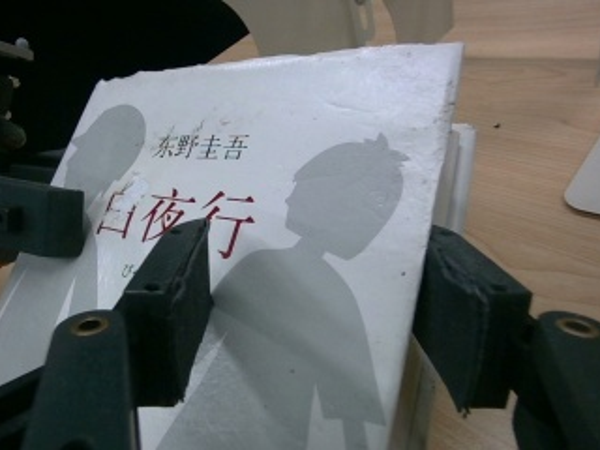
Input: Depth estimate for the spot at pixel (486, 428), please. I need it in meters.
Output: Close to 0.143 meters.
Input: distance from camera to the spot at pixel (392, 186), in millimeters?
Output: Somewhere near 89 millimeters.
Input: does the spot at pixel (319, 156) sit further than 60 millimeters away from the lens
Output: Yes.
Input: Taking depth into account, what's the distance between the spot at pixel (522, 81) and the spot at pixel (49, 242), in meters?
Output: About 0.291 meters, straight-line.
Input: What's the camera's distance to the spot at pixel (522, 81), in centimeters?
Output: 27.7 centimeters, roughly.
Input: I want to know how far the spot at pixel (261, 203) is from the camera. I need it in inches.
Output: The camera is 3.9 inches from the spot at pixel (261, 203).
